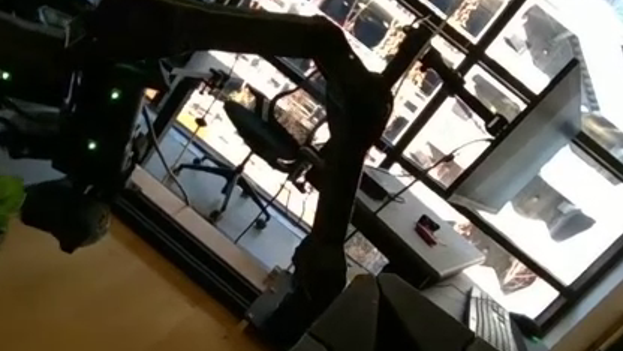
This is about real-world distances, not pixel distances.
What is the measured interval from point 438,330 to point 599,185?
11.573 ft

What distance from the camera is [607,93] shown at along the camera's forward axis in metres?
2.910

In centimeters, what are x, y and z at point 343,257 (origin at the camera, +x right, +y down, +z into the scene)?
(4.5, 11.4, 66.8)

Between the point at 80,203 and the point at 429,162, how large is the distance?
308.7cm

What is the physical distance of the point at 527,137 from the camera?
3.667 ft

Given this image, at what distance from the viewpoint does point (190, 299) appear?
680 millimetres

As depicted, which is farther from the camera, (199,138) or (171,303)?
(199,138)

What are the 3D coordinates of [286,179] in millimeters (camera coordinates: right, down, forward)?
(-165, 31, 3307)

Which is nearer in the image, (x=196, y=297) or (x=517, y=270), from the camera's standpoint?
(x=196, y=297)

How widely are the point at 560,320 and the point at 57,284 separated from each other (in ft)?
10.978

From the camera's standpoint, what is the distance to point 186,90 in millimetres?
2204

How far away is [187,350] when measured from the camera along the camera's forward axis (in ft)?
1.926

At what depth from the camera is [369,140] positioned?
57.0cm

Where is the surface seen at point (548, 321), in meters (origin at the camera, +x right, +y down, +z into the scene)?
(1.656, 1.019, 3.248)

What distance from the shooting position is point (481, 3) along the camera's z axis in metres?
3.093

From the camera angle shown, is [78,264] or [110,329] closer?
[110,329]

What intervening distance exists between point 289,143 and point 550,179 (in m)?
1.768

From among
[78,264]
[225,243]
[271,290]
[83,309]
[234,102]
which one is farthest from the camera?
[234,102]

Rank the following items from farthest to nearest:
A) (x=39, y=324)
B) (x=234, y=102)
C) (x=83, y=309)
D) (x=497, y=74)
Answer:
(x=234, y=102), (x=497, y=74), (x=83, y=309), (x=39, y=324)

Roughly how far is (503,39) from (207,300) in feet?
9.529

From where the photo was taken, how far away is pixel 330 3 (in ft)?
11.229

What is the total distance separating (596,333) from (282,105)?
254.9 cm

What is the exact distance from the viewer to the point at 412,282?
3.508ft
